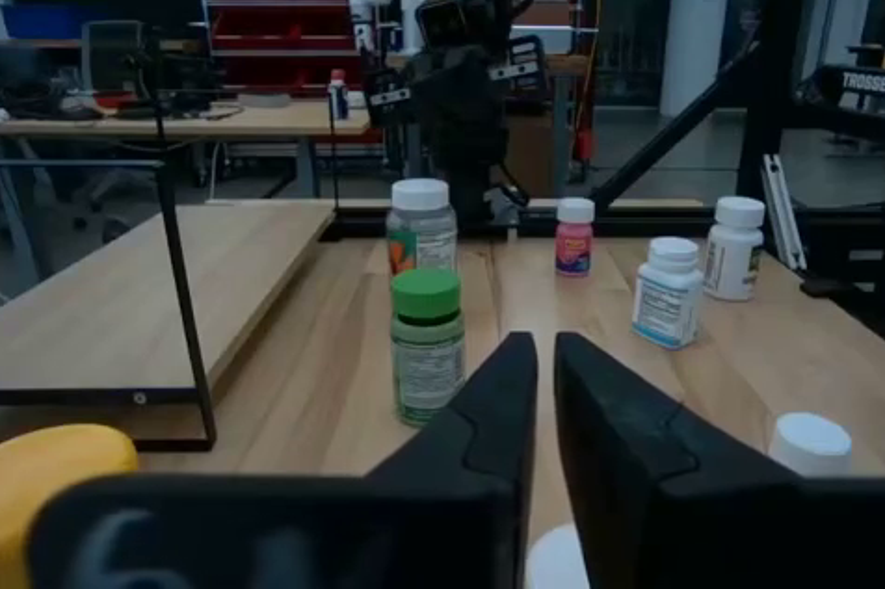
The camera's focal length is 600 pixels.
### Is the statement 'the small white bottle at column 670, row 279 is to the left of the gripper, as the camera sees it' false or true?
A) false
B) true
A

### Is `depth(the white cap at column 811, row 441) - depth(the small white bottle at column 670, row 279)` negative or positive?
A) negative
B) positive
A

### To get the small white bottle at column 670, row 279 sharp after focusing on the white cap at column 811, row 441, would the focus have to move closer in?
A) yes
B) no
B

